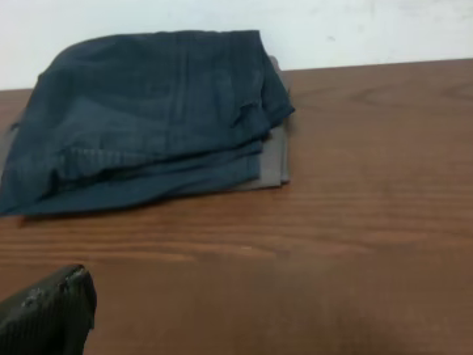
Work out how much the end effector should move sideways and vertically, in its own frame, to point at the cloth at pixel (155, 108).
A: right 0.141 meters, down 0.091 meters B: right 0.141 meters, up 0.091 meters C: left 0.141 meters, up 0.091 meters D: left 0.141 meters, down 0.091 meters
D: left 0.141 meters, down 0.091 meters

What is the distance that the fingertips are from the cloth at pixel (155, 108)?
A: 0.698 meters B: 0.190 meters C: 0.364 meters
C: 0.364 meters

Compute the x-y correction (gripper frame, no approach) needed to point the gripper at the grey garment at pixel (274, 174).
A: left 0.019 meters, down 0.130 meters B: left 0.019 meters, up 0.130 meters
A: left 0.019 meters, down 0.130 meters

